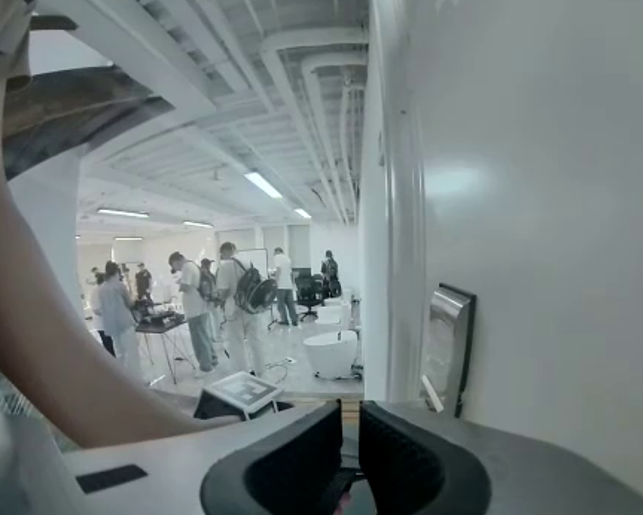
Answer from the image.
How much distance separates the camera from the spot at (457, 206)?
174 mm

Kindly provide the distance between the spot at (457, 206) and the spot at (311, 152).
2328 mm

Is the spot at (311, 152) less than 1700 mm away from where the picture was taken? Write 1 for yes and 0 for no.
0

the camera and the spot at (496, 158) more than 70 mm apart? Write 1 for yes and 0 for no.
1

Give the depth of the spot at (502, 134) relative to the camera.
104 mm

